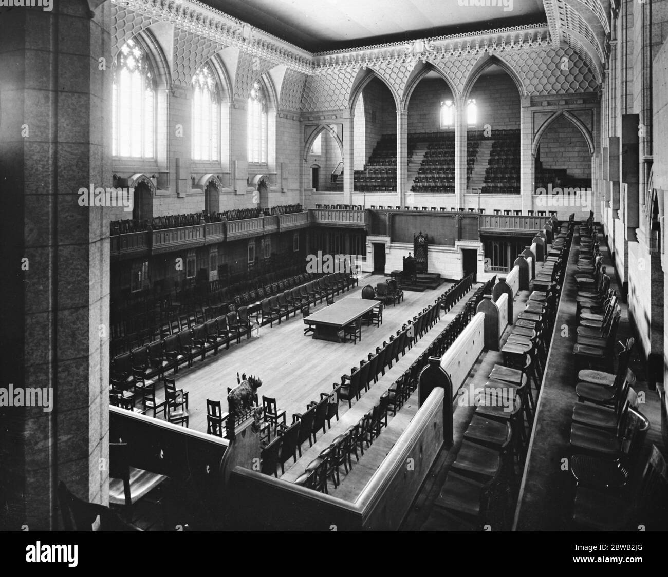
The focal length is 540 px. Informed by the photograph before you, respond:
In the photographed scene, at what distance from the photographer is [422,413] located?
559 centimetres

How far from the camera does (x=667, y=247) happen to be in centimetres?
441

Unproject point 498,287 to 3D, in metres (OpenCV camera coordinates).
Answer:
(3.31, -0.03, 10.91)

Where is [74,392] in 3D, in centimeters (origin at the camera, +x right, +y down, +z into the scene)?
(-201, 81, 420)

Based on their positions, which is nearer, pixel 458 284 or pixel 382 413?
pixel 382 413

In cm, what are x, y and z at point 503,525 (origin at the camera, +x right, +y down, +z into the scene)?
(125, 174, 399)

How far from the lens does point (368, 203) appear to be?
90.4 feet

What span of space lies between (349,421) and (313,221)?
60.3 feet

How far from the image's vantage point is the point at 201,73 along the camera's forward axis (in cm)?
2145

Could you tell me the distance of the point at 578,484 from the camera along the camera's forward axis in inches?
153

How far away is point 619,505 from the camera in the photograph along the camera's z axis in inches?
142

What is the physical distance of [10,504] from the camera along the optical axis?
4.09 meters

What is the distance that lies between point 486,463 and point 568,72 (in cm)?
2224

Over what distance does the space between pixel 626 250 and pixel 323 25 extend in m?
17.9

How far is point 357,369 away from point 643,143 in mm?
6175

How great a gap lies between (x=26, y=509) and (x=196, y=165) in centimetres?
1880

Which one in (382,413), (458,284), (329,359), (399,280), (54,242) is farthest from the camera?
(399,280)

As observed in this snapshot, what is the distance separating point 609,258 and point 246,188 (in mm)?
15497

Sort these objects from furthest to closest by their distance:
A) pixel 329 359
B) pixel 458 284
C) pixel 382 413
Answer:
pixel 458 284
pixel 329 359
pixel 382 413

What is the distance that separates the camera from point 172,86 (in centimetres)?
1944

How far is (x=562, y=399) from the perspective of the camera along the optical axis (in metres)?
5.89

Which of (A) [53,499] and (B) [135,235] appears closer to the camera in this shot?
(A) [53,499]
